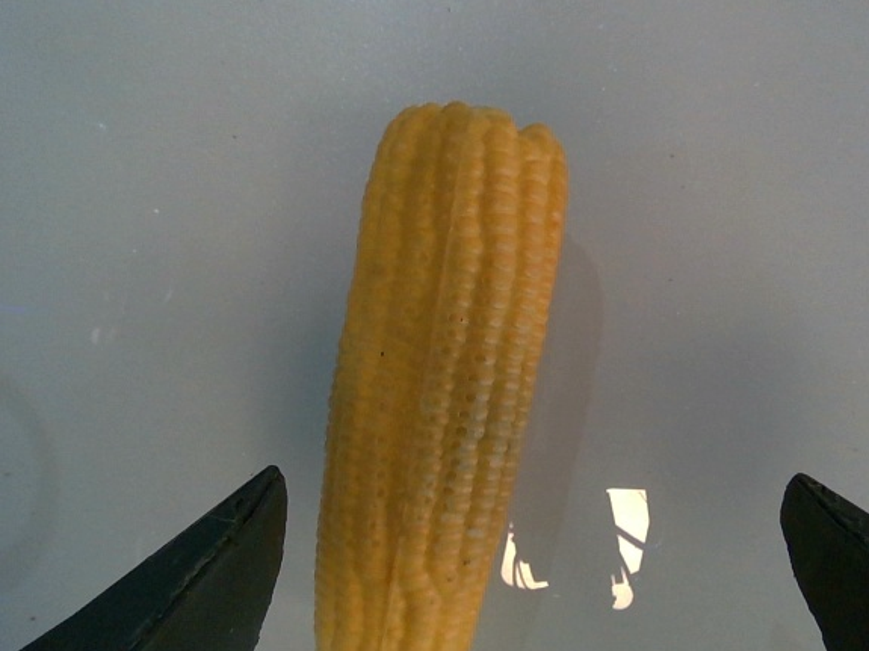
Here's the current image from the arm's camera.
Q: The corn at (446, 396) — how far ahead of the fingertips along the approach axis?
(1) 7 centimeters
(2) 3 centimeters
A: (2)
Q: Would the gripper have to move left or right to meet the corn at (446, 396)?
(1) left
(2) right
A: (1)
